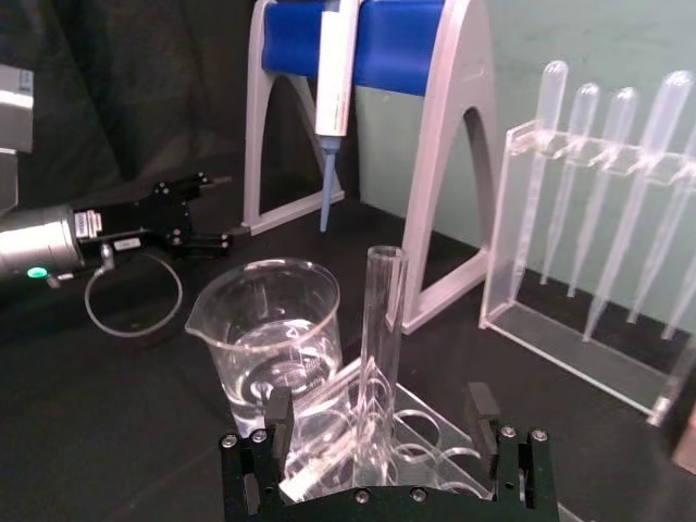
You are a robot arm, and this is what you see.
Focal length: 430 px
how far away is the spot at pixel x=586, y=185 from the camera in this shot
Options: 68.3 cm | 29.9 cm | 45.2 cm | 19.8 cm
68.3 cm
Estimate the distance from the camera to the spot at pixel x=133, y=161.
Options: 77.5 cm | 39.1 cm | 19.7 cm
77.5 cm
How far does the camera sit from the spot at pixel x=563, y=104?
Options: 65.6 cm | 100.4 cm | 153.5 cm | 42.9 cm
65.6 cm
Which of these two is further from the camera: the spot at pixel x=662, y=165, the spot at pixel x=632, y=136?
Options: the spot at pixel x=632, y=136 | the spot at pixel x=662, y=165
the spot at pixel x=632, y=136
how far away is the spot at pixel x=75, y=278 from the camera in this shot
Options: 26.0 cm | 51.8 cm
51.8 cm
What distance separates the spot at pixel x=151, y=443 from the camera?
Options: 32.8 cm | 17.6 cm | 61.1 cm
32.8 cm
